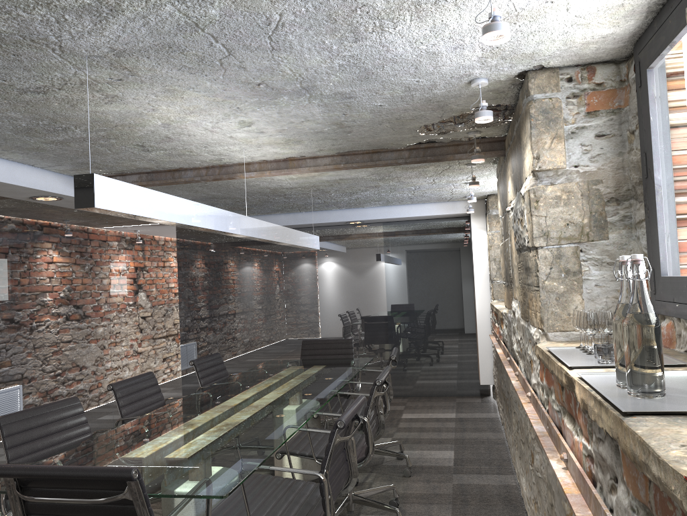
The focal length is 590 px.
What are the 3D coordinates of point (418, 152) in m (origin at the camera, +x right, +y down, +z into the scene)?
(0.46, -0.65, 3.68)

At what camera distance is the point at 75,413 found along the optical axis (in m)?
2.94

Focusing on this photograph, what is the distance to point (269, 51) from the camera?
2.06 metres

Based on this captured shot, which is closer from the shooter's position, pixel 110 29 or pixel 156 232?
pixel 110 29

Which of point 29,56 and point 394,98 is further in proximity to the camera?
point 394,98

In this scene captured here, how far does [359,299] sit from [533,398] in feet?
14.9

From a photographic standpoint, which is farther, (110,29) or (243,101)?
(243,101)

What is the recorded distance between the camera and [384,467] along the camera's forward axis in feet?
14.0

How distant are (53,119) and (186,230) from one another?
4716mm

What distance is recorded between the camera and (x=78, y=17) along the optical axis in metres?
1.73

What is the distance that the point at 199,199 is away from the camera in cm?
539

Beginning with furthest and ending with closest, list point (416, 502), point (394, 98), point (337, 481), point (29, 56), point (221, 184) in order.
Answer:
point (221, 184) > point (416, 502) > point (394, 98) > point (337, 481) > point (29, 56)

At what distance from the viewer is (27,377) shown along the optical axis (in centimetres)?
477

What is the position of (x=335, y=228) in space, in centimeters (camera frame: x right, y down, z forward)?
(-9, -34, 703)

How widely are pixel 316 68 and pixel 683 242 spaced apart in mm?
1393

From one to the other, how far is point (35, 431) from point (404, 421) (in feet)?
11.9

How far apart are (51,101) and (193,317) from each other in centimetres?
511

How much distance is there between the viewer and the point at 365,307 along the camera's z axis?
22.7 ft

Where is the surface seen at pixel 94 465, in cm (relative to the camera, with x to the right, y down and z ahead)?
(-93, 77, 222)

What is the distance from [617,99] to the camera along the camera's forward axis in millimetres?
2285

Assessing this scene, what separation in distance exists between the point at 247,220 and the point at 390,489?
176 centimetres

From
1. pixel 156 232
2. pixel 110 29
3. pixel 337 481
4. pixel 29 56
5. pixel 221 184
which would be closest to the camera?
pixel 110 29

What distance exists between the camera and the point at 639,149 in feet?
7.14
